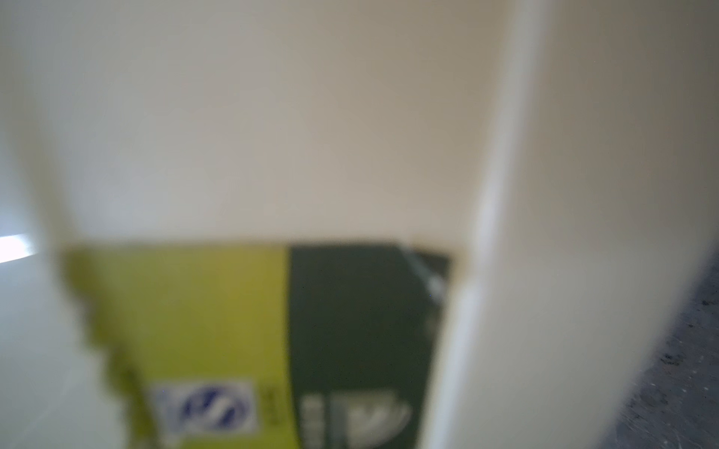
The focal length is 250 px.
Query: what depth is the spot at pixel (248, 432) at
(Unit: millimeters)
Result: 64 mm.
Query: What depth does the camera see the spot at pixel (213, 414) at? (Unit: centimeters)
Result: 6.7 cm.
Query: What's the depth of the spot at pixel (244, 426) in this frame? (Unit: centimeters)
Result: 6.4 cm.
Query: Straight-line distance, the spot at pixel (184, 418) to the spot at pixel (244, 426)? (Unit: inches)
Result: 0.6 in.
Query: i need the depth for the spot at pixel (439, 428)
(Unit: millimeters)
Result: 70 mm.
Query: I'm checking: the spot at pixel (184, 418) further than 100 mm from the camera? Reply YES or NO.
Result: NO.
